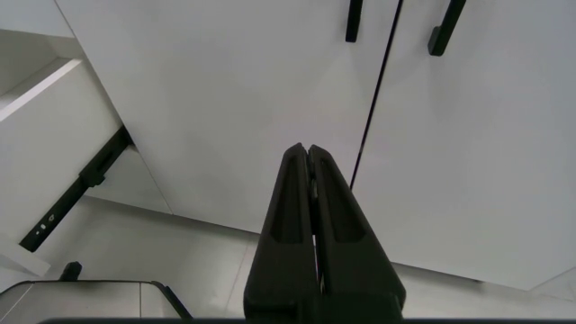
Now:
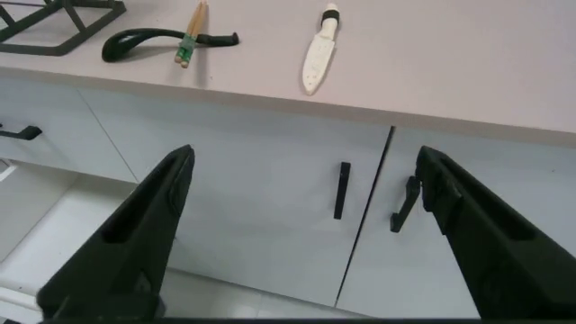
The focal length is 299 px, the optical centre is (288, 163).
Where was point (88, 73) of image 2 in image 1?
out of view
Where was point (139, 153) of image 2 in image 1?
out of view
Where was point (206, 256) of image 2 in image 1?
[176, 190]
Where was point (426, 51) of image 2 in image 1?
out of view
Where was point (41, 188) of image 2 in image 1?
out of view
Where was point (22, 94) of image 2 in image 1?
out of view
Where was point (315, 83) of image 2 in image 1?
out of view
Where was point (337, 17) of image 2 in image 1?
out of view
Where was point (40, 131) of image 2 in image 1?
out of view
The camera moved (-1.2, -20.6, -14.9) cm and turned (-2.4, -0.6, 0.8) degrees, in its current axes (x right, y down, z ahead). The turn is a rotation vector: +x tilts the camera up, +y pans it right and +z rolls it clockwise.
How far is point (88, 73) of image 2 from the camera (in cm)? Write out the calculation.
Same point in image 1: out of view, so can't triangulate
Depth ≈ 33.5 cm
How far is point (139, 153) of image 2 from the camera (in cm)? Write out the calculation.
Same point in image 1: out of view, so can't triangulate
Depth ≈ 44.9 cm
